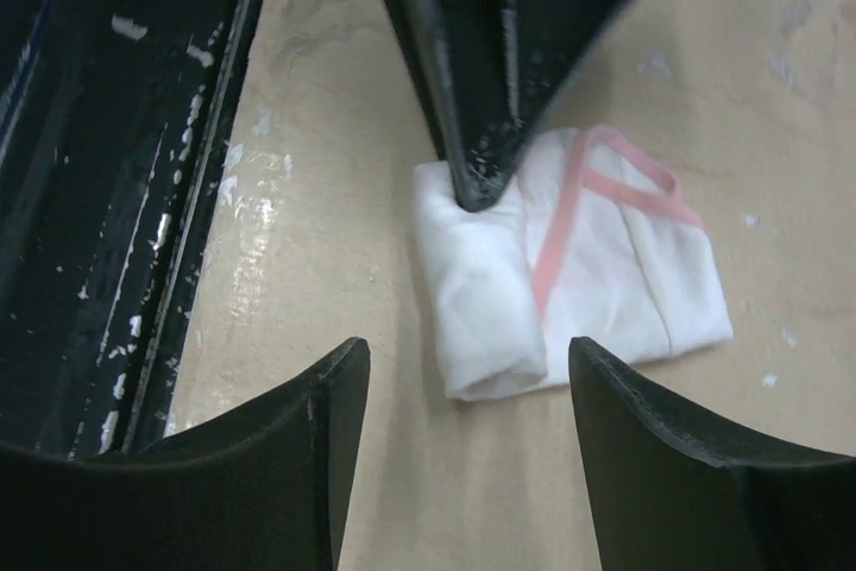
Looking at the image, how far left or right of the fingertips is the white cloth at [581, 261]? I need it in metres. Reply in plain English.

Seen from the wrist camera, the white cloth at [581, 261] is offset from the fingertips by 0.046 m to the right.

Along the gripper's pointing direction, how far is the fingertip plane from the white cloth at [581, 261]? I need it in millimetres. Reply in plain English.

The axial distance from the jaws to the white cloth at [581, 261] is 63 mm.

